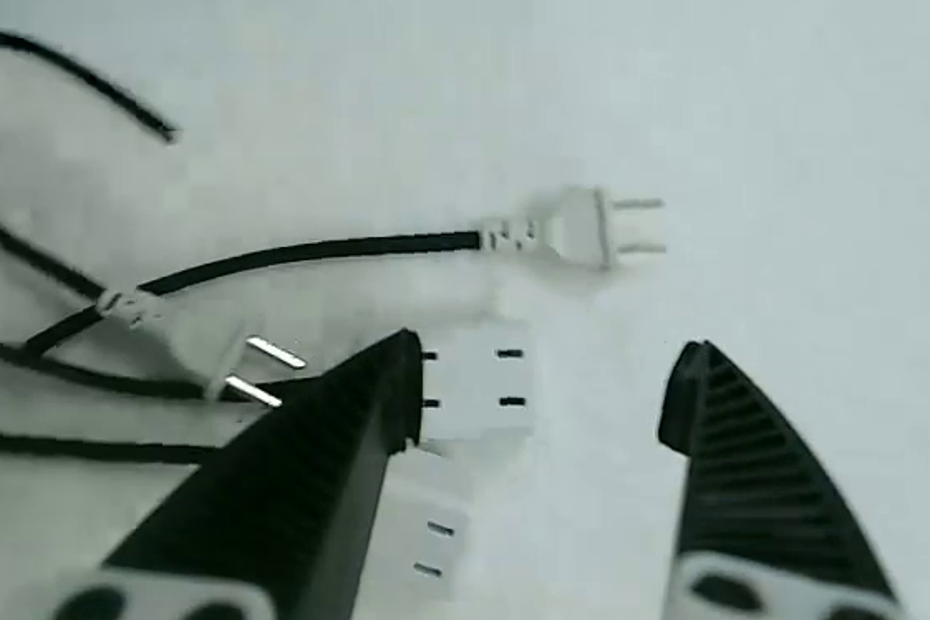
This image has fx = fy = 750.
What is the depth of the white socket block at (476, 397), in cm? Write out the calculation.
Actual span ≈ 3.0 cm
Edge pixels: (475, 324), (477, 440)
Apparent span = √((477 - 475)² + (440 - 324)²) = 116 px
Depth = focal length · actual span / apparent span = 750 · 3.0 / 116 = 19.4 cm
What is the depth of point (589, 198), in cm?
21.5
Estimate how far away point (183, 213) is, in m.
0.218
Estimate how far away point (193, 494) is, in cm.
9.2
